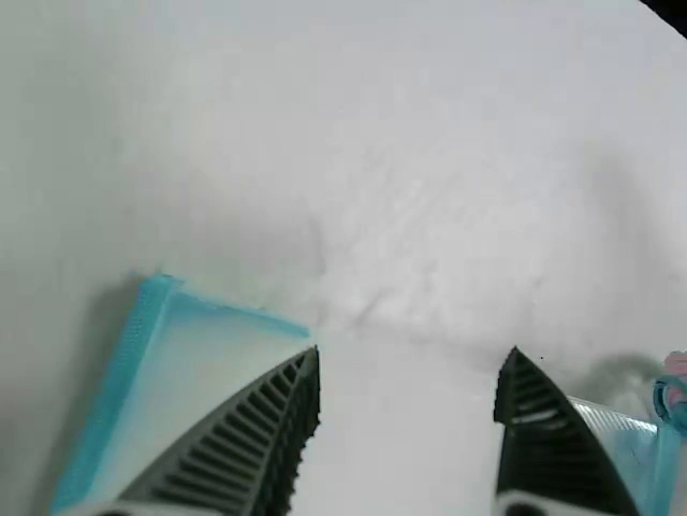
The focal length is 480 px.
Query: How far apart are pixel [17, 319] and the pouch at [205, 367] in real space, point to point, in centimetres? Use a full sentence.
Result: In the real scene, pixel [17, 319] and the pouch at [205, 367] are separated by 6.7 centimetres, point to point.
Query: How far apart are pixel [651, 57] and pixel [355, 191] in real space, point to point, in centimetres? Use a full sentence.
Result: In the real scene, pixel [651, 57] and pixel [355, 191] are separated by 22.4 centimetres, point to point.
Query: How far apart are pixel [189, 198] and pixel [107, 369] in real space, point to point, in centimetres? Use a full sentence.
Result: In the real scene, pixel [189, 198] and pixel [107, 369] are separated by 7.3 centimetres, point to point.
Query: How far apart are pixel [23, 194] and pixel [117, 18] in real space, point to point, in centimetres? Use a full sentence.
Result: In the real scene, pixel [23, 194] and pixel [117, 18] are separated by 9.3 centimetres, point to point.
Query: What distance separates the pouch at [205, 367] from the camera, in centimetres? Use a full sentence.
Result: The camera sees the pouch at [205, 367] at a depth of 18.1 centimetres.
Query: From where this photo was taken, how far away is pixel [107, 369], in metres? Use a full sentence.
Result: The range from the camera to pixel [107, 369] is 0.172 metres.
